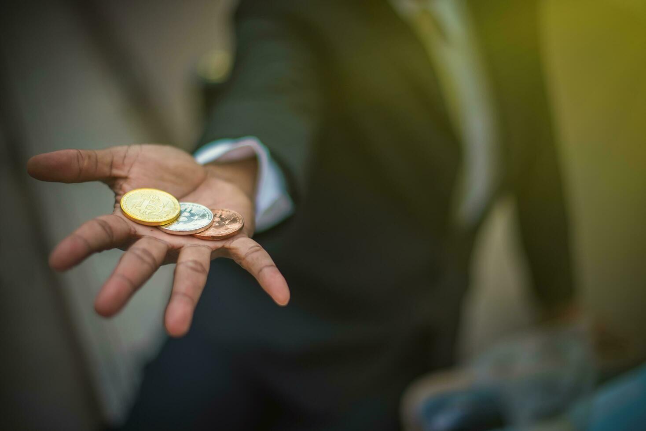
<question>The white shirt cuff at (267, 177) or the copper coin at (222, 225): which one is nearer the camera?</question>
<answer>The copper coin</answer>
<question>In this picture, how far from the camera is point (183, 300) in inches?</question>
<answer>Approximately 9.6 inches</answer>
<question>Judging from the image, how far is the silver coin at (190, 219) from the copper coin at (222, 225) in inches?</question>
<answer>Approximately 0.9 inches</answer>
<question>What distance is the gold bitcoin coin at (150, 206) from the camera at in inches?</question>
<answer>Approximately 11.3 inches</answer>
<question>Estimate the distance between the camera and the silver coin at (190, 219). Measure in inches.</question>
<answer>Approximately 11.6 inches</answer>
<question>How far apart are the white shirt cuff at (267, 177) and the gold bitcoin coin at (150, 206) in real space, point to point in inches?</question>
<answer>Approximately 4.9 inches</answer>
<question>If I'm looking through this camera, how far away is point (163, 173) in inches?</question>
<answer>Approximately 12.3 inches</answer>
